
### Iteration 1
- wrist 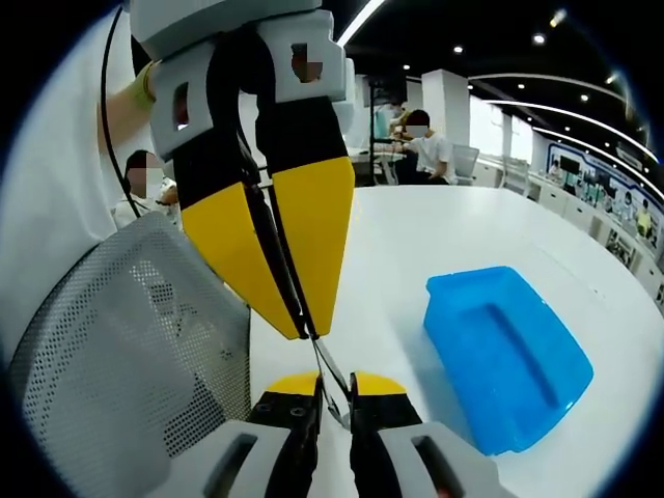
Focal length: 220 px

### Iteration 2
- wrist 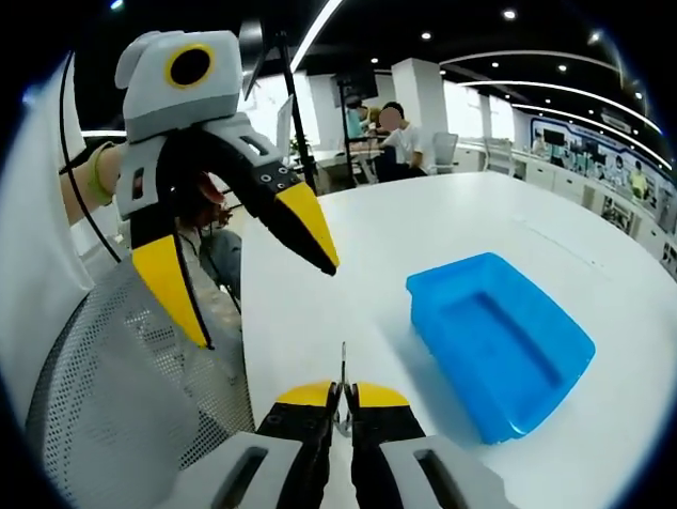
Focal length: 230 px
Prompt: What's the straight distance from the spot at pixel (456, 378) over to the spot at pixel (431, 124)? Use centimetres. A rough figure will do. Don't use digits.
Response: Three hundred ninety-seven centimetres.

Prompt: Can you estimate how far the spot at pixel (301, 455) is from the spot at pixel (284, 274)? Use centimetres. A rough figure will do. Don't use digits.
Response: Thirty centimetres.

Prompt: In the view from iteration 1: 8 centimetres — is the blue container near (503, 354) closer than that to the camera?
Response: Nope.

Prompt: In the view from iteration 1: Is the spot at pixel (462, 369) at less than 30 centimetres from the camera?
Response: Yep.

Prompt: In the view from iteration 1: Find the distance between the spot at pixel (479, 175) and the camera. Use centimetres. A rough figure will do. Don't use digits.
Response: Two hundred forty-two centimetres.

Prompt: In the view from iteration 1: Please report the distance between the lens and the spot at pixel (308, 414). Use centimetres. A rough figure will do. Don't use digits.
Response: Six centimetres.

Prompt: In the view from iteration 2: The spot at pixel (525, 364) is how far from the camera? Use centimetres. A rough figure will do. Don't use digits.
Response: Fourteen centimetres.

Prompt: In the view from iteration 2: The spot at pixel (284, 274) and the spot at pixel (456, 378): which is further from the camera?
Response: The spot at pixel (284, 274).

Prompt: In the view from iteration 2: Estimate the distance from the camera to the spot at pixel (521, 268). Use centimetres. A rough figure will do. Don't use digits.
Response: Twenty-six centimetres.

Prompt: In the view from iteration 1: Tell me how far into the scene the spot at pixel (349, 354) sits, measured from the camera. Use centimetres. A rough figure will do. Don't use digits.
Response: Nineteen centimetres.

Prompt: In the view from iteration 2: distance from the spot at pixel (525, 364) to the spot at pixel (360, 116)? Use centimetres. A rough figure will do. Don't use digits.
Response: Two hundred six centimetres.

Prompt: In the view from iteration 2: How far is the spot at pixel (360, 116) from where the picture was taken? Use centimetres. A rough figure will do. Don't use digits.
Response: One hundred seventy-two centimetres.

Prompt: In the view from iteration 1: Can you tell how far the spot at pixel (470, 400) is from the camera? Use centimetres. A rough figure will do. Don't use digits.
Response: Twelve centimetres.

